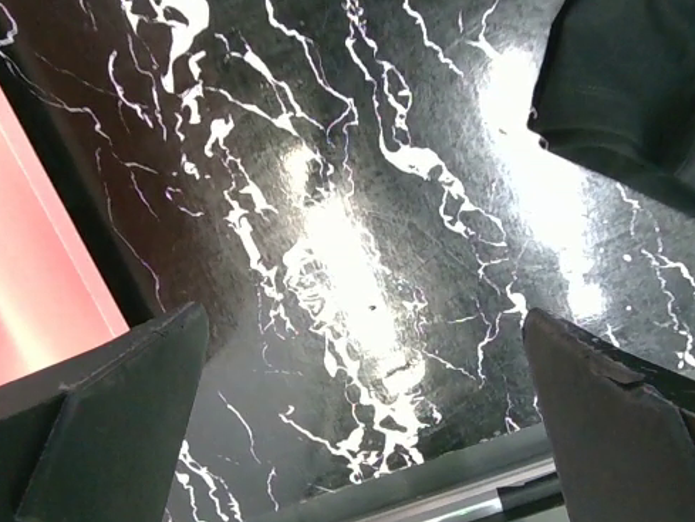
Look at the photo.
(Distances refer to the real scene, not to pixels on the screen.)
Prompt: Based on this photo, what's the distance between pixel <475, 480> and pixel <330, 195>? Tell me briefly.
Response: Roughly 20.8 centimetres.

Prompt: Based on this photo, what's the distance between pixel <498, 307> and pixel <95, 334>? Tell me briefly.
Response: Roughly 22.4 centimetres.

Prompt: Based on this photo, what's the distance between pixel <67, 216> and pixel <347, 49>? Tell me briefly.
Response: Roughly 16.9 centimetres.

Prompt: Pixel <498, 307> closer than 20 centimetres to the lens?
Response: No.

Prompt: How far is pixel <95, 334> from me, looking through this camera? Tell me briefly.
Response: 31.1 centimetres from the camera.

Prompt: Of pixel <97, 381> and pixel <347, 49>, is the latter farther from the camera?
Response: Yes.

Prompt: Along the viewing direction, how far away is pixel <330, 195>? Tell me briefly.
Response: 29.8 centimetres from the camera.

